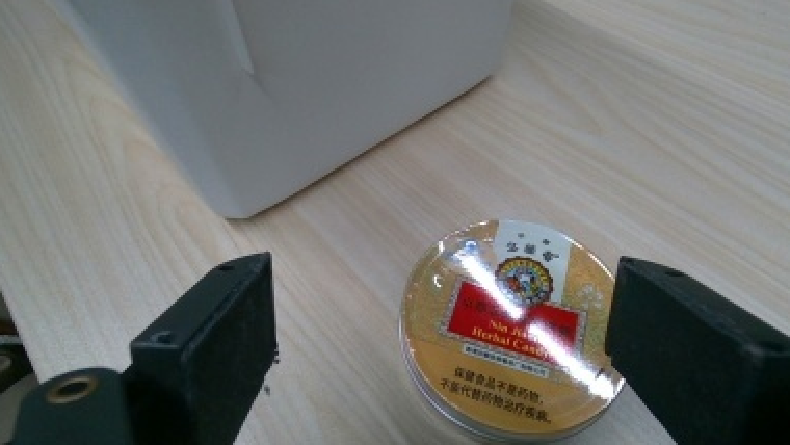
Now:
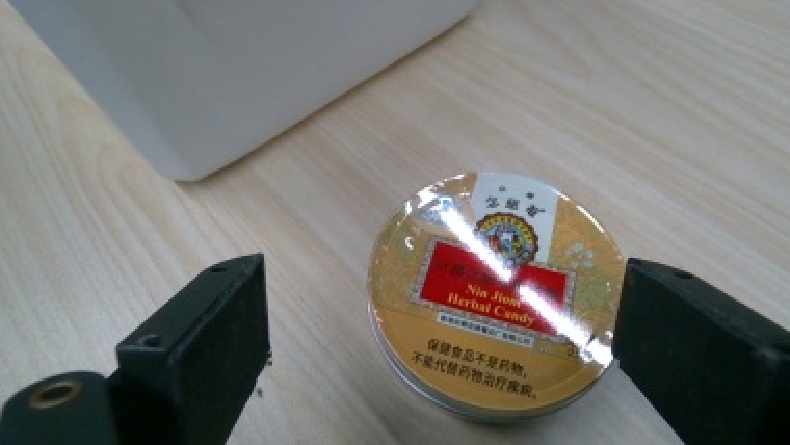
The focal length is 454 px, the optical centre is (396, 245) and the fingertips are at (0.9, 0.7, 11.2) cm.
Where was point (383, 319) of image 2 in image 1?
[415, 348]
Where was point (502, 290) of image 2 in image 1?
[520, 325]
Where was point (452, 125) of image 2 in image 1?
[474, 175]
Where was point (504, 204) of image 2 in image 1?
[522, 249]
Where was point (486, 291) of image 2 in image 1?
[506, 326]
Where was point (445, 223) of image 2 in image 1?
[471, 265]
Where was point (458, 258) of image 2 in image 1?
[481, 296]
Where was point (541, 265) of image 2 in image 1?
[555, 304]
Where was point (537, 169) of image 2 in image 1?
[552, 217]
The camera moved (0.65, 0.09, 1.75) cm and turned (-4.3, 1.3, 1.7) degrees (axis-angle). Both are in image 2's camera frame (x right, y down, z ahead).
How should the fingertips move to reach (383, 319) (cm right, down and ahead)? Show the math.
Match in image 1: (415, 348)
Lens distortion: small
Corrected for the turn = (415, 348) rotated by (4.3, -1.3, -1.7) degrees = (407, 312)
Disparity in x = 407 − 383 = 24 px
Pixels from centre = 407 − 396 = 11 px
Depth = (focal length × move right − pixels from centre × move ahead) / disparity = (454 × 0.65 − 11 × 1.75) / 24 = (295.1 − 19.25) / 24 = 275.85 / 24 = 11.5 cm
Right of the camera = (x − centre x) × depth / focal length = (383 − 396) × 11.5 / 454 = -0.3 cm
Down from the camera = (y − centre y) × depth / focal length = (319 − 245) × 11.5 / 454 = 1.9 cm
Offset = (right, down, depth) − fingertips = (-0.3, 1.9, 11.5) − (0.9, 0.7, 11.2) = (-1.2, 1.2, 0.3) cm
Between the fingers? maybe
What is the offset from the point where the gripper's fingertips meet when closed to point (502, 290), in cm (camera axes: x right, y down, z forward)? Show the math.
Match in image 1: (520, 325)
Lens distortion: small
Corrected for the turn = (520, 325) rotated by (4.3, -1.3, -1.7) degrees = (510, 286)
Disparity in x = 510 − 502 = 8 px, too small to triangulate
Depth ≈ 12.1 cm
Right of the camera = (x − centre x) × depth / focal length = (502 − 396) × 12.1 / 454 = 2.8 cm
Down from the camera = (y − centre y) × depth / focal length = (290 − 245) × 12.1 / 454 = 1.2 cm
Offset = (right, down, depth) − fingertips = (2.8, 1.2, 12.1) − (0.9, 0.7, 11.2) = (1.9, 0.5, 0.9) cm
Between the fingers? maybe
